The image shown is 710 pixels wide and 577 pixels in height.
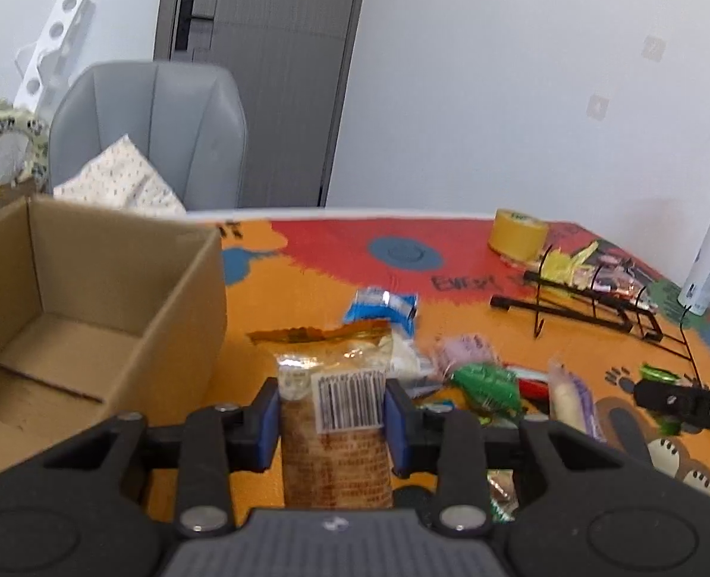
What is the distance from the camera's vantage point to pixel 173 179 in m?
0.99

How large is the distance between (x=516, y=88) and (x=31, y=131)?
1.57 meters

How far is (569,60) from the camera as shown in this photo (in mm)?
884

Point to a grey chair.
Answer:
[148, 130]

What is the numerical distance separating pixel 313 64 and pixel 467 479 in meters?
2.08

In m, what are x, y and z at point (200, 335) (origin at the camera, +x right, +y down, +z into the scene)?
(-0.086, 0.026, 0.235)

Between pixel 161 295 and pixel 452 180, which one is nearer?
pixel 161 295

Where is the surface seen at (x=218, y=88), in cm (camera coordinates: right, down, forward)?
(-31.7, -47.1, 93.4)

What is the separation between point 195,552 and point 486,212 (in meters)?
1.26

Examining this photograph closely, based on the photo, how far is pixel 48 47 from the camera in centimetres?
121.7

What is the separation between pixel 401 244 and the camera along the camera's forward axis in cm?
56.6

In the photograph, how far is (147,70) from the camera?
90.8 centimetres

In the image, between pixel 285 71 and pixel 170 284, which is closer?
pixel 170 284

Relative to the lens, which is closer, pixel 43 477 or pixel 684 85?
pixel 43 477

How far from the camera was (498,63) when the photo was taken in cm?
110.0

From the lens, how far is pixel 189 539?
2.15 inches

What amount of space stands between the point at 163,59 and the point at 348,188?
101.7 cm

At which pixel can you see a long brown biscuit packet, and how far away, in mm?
[335, 457], 134 mm

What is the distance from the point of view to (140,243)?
0.27 meters

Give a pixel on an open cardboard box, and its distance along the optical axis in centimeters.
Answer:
[40,326], 28.0 centimeters
